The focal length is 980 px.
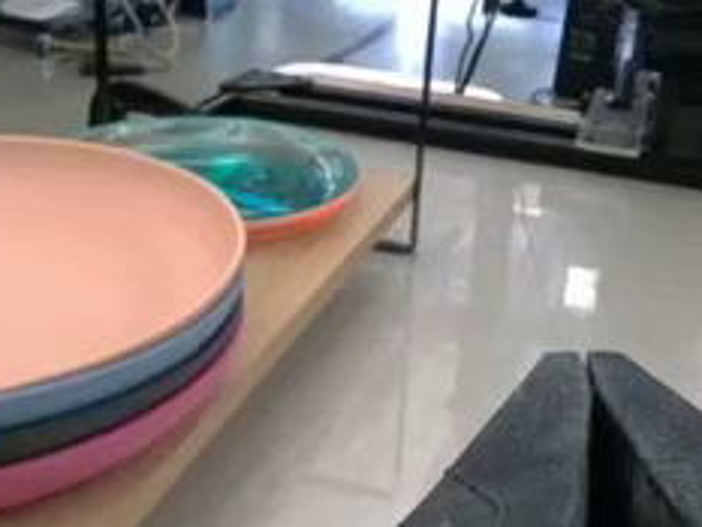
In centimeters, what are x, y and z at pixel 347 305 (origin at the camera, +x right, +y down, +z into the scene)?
(0.0, 2.2, 52.4)

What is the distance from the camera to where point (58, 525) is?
11.41 inches

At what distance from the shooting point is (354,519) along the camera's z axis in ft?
1.21

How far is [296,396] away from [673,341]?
0.20m

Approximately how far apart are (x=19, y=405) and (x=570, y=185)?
52.1 cm

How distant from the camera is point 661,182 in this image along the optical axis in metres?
0.73

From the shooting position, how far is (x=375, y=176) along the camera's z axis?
1.869ft

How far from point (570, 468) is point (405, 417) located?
361 mm

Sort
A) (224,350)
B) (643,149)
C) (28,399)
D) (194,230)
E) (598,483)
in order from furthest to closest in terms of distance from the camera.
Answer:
(643,149) > (194,230) > (224,350) > (28,399) > (598,483)

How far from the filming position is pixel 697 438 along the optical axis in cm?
7.8

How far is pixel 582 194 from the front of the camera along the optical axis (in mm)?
694

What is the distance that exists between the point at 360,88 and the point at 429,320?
15.31 inches

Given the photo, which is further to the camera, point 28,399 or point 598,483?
point 28,399

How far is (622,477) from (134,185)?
0.34 meters

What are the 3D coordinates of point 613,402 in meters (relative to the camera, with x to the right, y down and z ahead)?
(0.024, 0.013, 0.088)

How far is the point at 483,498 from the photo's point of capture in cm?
7.0

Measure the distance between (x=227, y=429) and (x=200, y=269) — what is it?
0.09m

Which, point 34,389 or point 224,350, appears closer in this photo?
point 34,389

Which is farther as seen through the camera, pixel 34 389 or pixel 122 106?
pixel 122 106

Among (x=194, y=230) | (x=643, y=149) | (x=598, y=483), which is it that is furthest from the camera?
(x=643, y=149)

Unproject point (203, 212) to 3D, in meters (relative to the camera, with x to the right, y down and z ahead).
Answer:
(-0.054, -0.019, 0.378)

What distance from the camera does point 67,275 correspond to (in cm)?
38.2

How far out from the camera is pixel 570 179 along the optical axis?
720 millimetres
